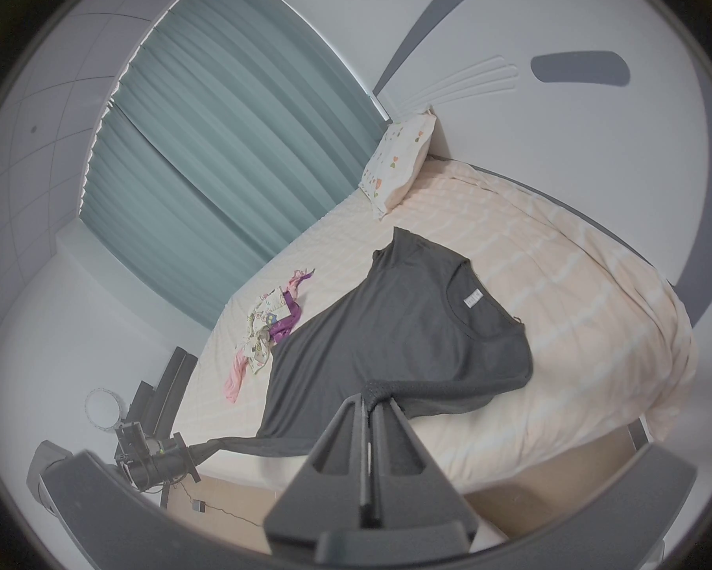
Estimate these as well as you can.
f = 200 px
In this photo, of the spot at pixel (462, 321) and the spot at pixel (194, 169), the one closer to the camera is the spot at pixel (462, 321).
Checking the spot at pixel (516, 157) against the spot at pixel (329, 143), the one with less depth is the spot at pixel (516, 157).
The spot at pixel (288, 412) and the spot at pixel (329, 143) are 172.5 centimeters apart.
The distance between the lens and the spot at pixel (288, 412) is 41.0 centimeters.
